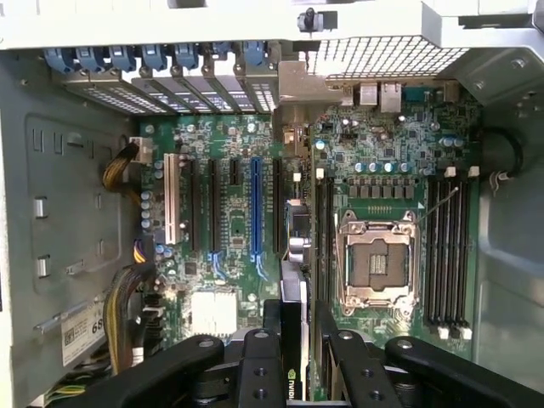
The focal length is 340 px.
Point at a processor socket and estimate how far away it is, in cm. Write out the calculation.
Position in the image: (378, 251)
Edge pixels: (377, 307), (378, 221)
Apparent size = √((378 - 377)² + (307 - 221)²) = 86 px
Physical size ≈ 8.2 cm
Depth = focal length × physical size / apparent size = 340 × 8.2 / 86 = 32.4 cm
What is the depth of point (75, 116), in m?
0.243
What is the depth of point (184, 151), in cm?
32.3
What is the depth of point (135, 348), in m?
0.292
